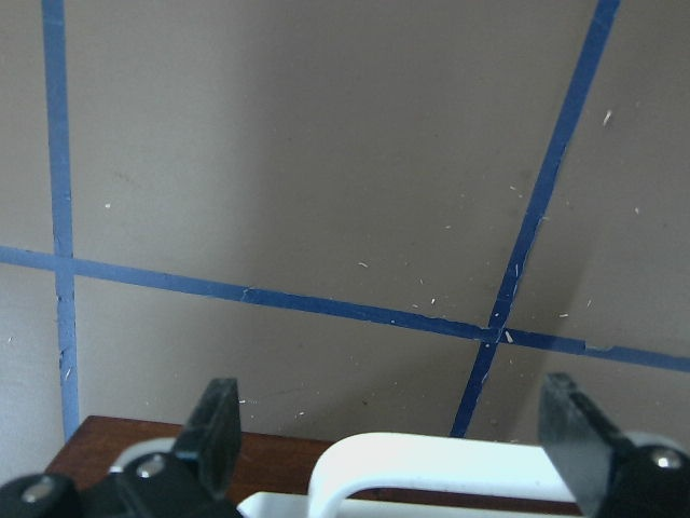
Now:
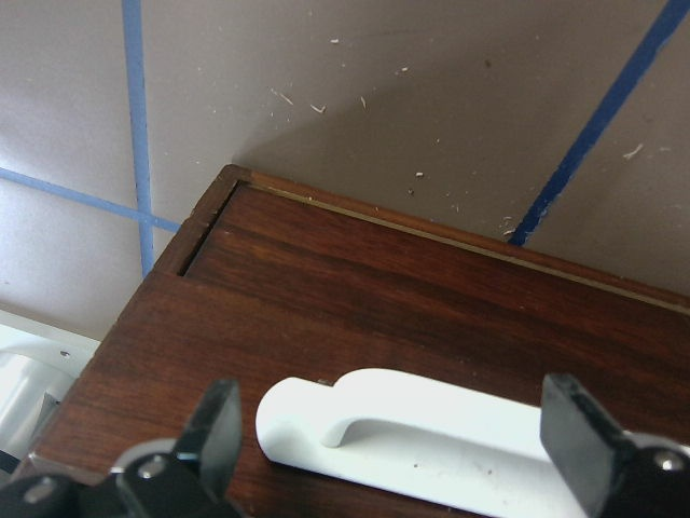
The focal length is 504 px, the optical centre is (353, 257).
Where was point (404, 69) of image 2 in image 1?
[301, 413]
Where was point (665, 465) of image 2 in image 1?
on the gripper
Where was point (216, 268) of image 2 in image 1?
out of view
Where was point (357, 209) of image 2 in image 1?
out of view
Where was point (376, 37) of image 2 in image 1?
[275, 397]
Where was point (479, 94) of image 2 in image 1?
[363, 424]
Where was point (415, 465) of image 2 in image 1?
out of view
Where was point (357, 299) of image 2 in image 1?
out of view
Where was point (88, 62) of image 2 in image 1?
[29, 439]
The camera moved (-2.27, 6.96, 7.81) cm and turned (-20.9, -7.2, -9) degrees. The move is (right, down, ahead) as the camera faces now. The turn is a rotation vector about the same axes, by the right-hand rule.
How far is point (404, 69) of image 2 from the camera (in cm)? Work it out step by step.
Match in image 1: (301, 413)
Lens distortion: small
Without the rotation = (301, 413) rotated by (20.9, 7.2, 9) degrees = (357, 220)
Parallax in y = 220 - 69 = 151 px
Pixels from centre = 220 - 257 = -37 px
Depth = (focal length × move down - pixels from centre × move ahead) / parallax = (504 × 6.96 - (-37) × 7.81) / 151 = (3507.84 - (-288.97)) / 151 = 3796.81 / 151 = 25.1 cm
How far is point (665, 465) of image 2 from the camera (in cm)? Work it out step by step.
Match in image 1: it moves with the camera, so can't triangulate
Depth by eye ≈ 9.3 cm
